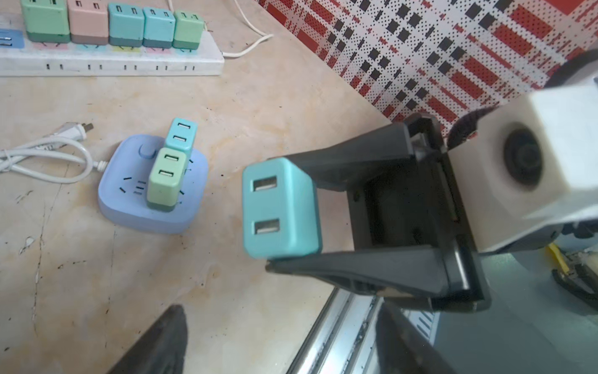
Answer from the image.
From the viewpoint of this photo, the surface at (549, 285) is 58.1 centimetres away.
In this image, the depth of the surface at (554, 334) is roughly 51.1 centimetres.
The picture puts the surface at (250, 324) at a depth of 29.5 centimetres.
The direct distance between the surface at (314, 95) and the surface at (293, 230) works out to 48.8 centimetres.
